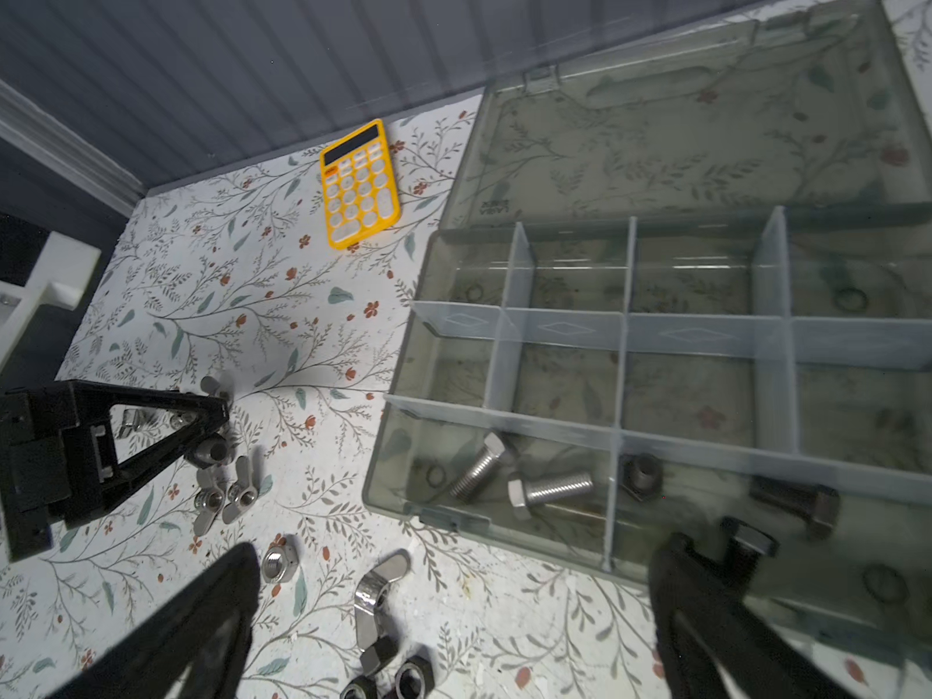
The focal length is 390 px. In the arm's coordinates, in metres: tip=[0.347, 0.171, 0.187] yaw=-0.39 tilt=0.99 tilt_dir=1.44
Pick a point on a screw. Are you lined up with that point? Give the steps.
Screw: at (495, 452)
Going straight down, the gripper lands at: (542, 559)
Offset right in the image ≈ -0.027 m
Offset up in the image ≈ 0.057 m
Image right, in the arm's axes = (cos(yaw), sin(yaw)) = (cos(-0.39), sin(-0.39)) = (0.925, -0.380)
Image up, in the arm's axes = (-sin(yaw), cos(yaw)) = (0.380, 0.925)
Move = offset right * image right + offset up * image up = -0.027 * (0.925, -0.380) + 0.057 * (0.380, 0.925) = (-0.003, 0.063) m
New position = tip + move = (0.347, 0.171) + (-0.003, 0.063) = (0.344, 0.234) m
Distance to move = sqrt((-0.003)^2 + 0.063^2) = 0.063 m
Lined up (within 0.02 m)? 0.063 >= 0.02, so no
